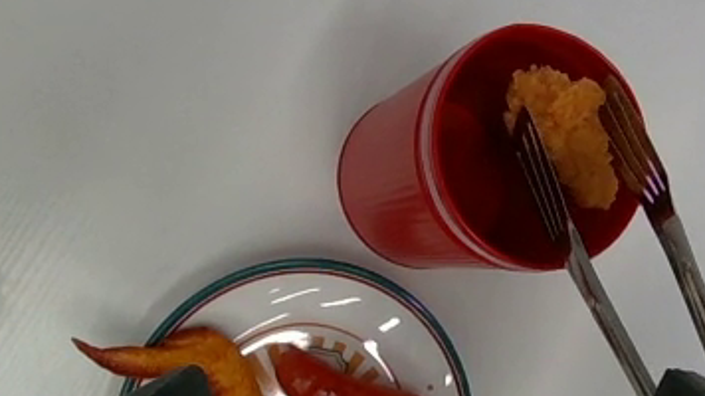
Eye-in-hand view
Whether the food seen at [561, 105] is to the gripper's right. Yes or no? Yes.
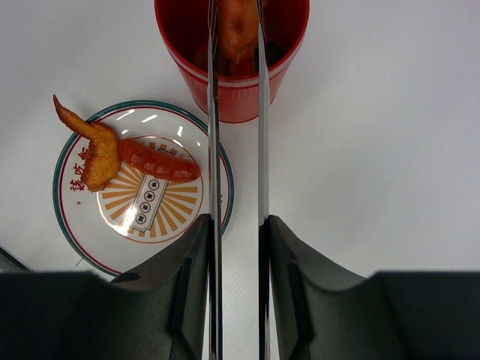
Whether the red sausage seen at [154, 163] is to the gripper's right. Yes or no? No.
